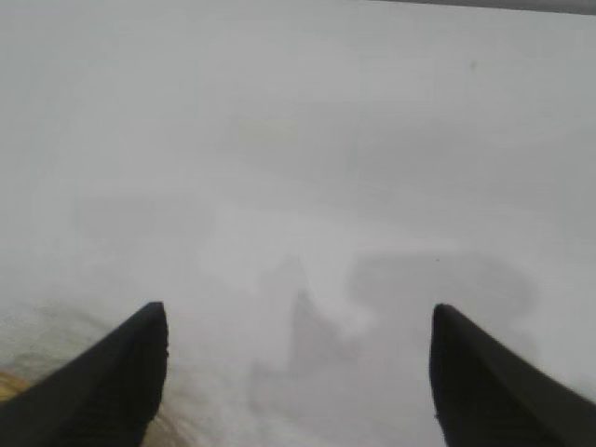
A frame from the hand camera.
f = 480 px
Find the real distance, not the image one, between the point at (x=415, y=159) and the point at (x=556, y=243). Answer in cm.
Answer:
9.1 cm
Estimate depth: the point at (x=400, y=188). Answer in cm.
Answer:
29.3 cm
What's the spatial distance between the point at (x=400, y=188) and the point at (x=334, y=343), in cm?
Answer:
10.1 cm
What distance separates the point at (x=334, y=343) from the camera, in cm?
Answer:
27.6 cm
